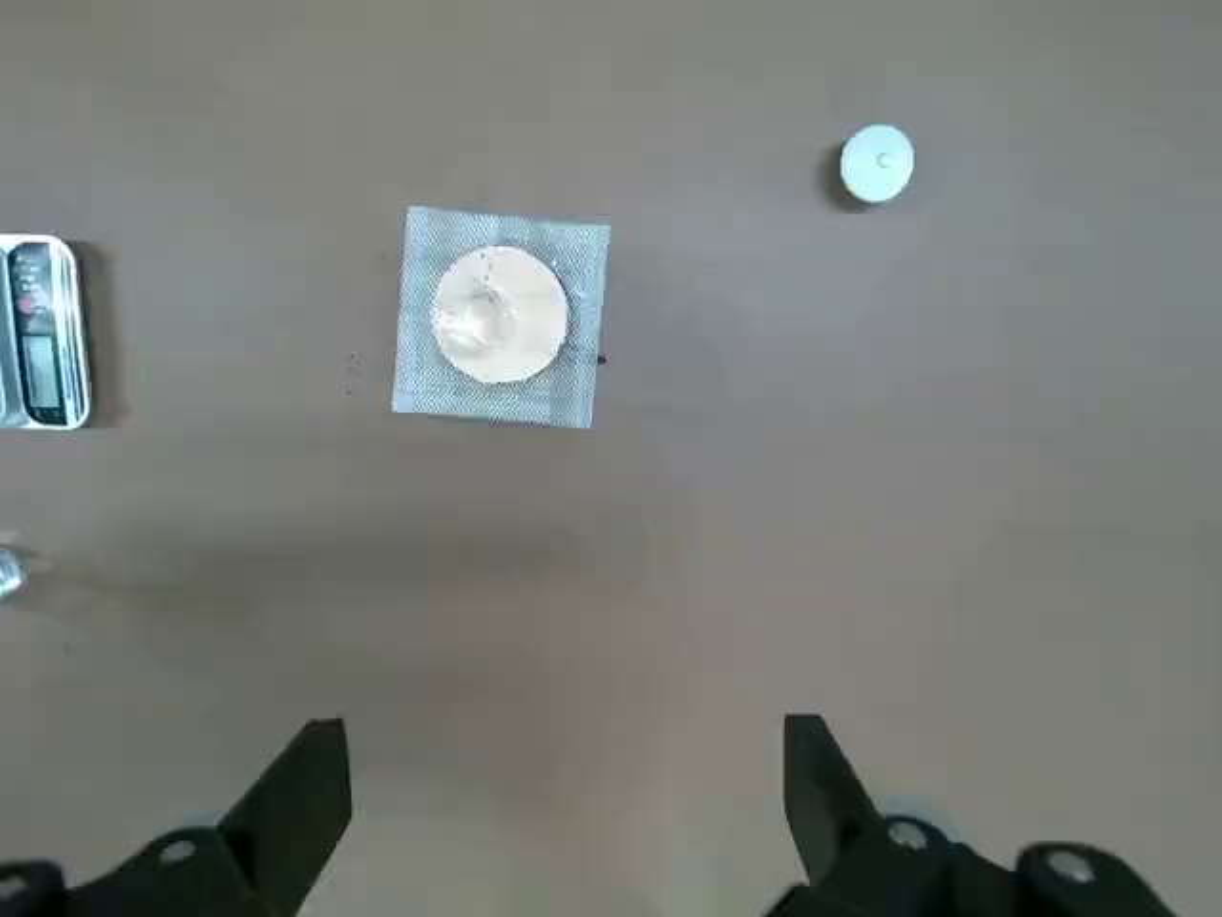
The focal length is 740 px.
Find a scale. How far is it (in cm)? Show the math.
Position in the image: (44, 362)
Opposite edges: (45, 235), (45, 428)
Size in the image = 428 - 235 = 193 px
True size ≈ 14.8 cm
Distance from the camera = focal length × true size / size in the image = 740 × 14.8 / 193 = 56.7 cm
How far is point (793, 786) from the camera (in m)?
0.146
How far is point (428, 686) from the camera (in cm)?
63.4
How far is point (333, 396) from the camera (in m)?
0.595
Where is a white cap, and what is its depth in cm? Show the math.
Position in the image: (875, 161)
Opposite edges: (850, 191), (905, 136)
Size in the image = √((905 - 850)² + (191 - 136)²) = 78 px
True size ≈ 5.1 cm
Distance from the camera = focal length × true size / size in the image = 740 × 5.1 / 78 = 48.4 cm
